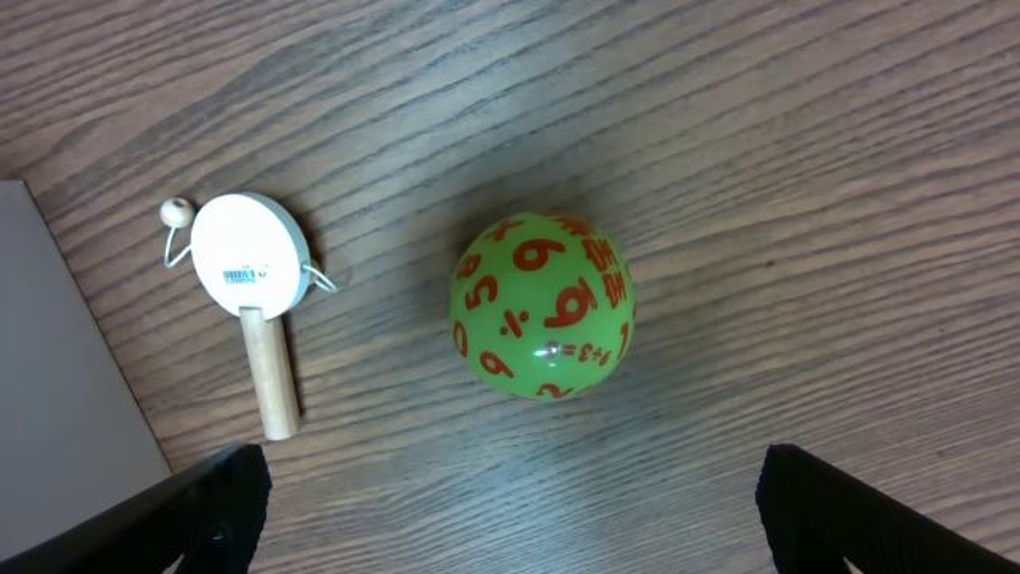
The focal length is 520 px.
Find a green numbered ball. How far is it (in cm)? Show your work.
Position in the image: (544, 287)
Edge pixels: (450, 306), (633, 306)
Span in pixels = 633 - 450 = 183 px
Physical span ≈ 5.9 cm
Distance from the camera = focal length · physical span / span in pixels = 520 · 5.9 / 183 = 16.8 cm
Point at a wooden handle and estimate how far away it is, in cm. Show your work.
Position in the image: (263, 332)
Edge pixels: (258, 308), (284, 438)
Span in pixels = √((284 - 258)² + (438 - 308)²) = 133 px
Physical span ≈ 5.7 cm
Distance from the camera = focal length · physical span / span in pixels = 520 · 5.7 / 133 = 22.3 cm
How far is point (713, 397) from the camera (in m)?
0.231
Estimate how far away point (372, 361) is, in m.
0.225
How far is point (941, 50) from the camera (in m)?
0.198
